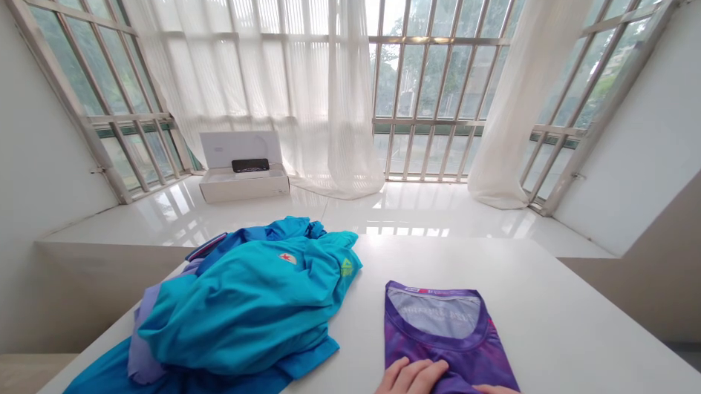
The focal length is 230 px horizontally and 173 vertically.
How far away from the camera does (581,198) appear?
0.771 meters

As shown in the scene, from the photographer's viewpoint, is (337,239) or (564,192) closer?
(337,239)

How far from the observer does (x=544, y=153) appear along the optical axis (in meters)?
0.932

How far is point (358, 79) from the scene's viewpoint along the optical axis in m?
0.940

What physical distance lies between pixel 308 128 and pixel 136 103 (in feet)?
2.497

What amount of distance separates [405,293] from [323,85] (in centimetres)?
102.1

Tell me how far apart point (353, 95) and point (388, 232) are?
3.612 ft

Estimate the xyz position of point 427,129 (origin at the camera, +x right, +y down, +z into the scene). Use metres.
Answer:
(0.387, -0.450, 1.110)

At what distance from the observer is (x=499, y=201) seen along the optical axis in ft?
3.311

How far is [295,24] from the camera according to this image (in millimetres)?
846

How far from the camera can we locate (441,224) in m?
1.444

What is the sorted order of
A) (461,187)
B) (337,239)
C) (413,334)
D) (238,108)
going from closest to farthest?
1. (413,334)
2. (337,239)
3. (238,108)
4. (461,187)

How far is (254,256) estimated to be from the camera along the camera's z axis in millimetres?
437

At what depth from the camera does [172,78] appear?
3.234ft

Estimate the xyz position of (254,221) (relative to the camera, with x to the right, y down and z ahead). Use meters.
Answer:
(-0.679, 0.220, 1.664)

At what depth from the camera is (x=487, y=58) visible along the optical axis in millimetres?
932

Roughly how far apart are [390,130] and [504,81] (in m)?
0.530

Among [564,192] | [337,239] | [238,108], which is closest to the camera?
[337,239]

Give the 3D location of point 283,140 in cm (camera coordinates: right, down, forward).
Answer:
(-34.0, -38.4, 116.2)

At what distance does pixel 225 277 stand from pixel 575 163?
1.137 meters

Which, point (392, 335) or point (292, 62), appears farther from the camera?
point (292, 62)

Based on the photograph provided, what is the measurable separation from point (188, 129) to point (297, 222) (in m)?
0.994

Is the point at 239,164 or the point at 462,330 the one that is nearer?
the point at 462,330
